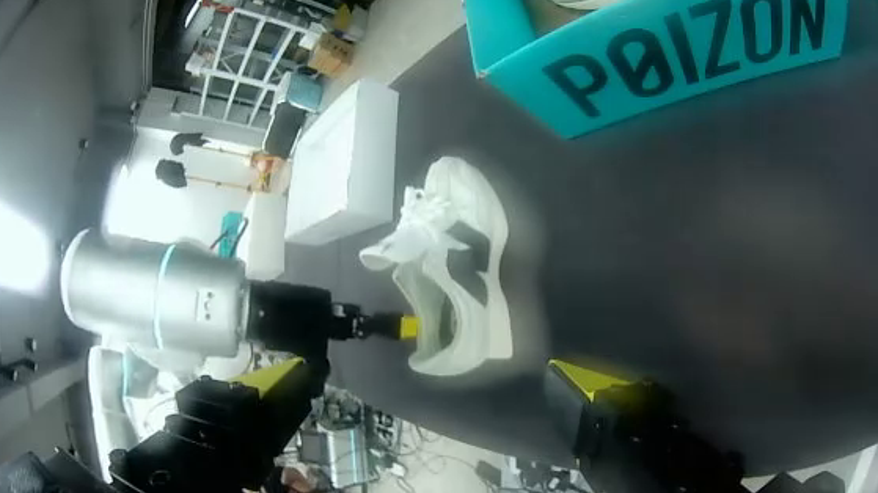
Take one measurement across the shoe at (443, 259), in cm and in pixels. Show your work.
Real size ≈ 24.5 cm
Opposite edges: (410, 187), (492, 362)
Apparent size = sqrt((492 - 410)^2 + (362 - 187)^2) = 193 px
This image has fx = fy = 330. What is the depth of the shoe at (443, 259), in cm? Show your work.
Depth = focal length * real size / apparent size = 330 * 24.5 / 193 = 41.9 cm
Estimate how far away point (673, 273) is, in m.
0.255
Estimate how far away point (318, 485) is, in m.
1.924
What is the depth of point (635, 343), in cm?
27.5
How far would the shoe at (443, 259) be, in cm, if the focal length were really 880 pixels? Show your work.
Depth = focal length * real size / apparent size = 880 * 24.5 / 193 = 111.7 cm
